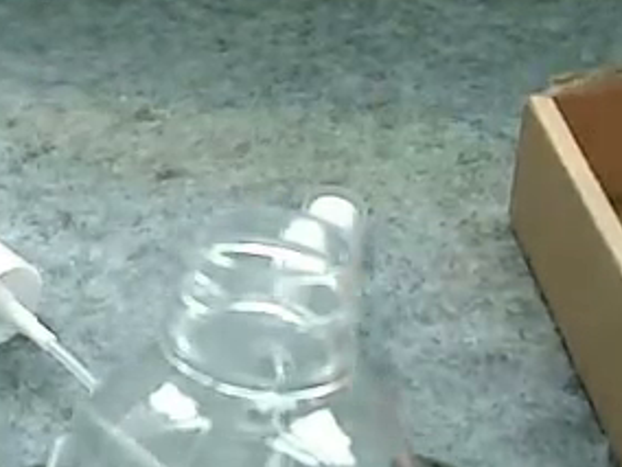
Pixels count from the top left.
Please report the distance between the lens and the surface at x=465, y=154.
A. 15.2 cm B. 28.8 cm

B

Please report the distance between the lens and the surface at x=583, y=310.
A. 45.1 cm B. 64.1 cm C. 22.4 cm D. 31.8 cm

C

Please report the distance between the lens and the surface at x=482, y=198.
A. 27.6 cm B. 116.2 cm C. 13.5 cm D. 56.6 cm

A

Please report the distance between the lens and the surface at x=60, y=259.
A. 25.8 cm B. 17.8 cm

A

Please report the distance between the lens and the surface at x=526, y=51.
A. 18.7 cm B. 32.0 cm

B

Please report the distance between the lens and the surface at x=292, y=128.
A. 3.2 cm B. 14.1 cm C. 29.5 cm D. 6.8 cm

C

